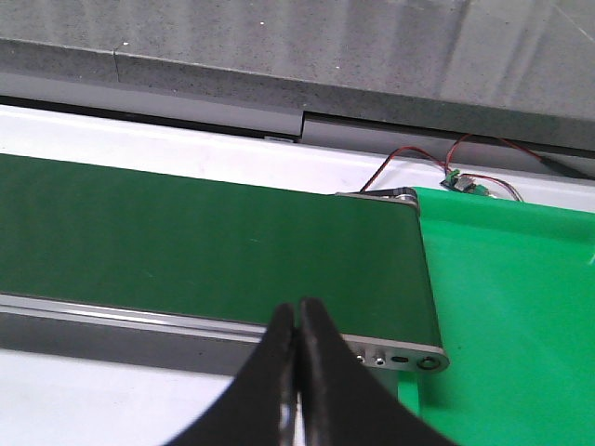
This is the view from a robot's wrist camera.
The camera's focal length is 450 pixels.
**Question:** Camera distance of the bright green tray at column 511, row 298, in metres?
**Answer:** It's roughly 0.422 m from the lens.

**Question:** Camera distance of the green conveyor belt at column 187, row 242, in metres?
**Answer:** It's roughly 0.353 m from the lens.

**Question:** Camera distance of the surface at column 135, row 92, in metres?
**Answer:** It's roughly 0.551 m from the lens.

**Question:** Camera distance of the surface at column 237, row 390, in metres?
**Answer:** It's roughly 0.075 m from the lens.

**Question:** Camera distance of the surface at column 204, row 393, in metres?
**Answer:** It's roughly 0.336 m from the lens.

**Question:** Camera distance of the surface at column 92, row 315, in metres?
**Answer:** It's roughly 0.306 m from the lens.

